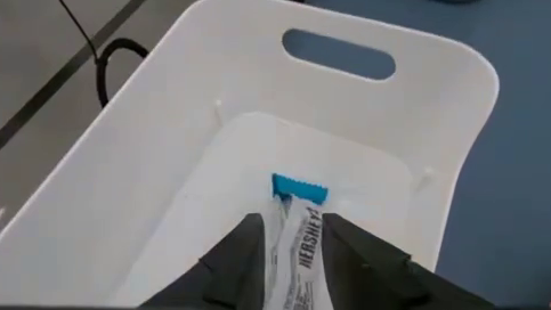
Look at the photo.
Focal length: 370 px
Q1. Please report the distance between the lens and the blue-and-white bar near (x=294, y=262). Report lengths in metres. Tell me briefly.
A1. 0.160 meters from the camera.

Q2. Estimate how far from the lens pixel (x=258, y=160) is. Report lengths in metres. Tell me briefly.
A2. It's about 0.211 meters away.

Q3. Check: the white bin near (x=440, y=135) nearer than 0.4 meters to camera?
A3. Yes

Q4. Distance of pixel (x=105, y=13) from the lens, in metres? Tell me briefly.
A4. I'd estimate 1.649 meters.

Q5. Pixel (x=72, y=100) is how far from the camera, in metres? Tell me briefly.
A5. Maybe 1.386 meters.

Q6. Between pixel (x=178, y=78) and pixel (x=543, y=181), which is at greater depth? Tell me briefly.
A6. The farther one is pixel (x=543, y=181).

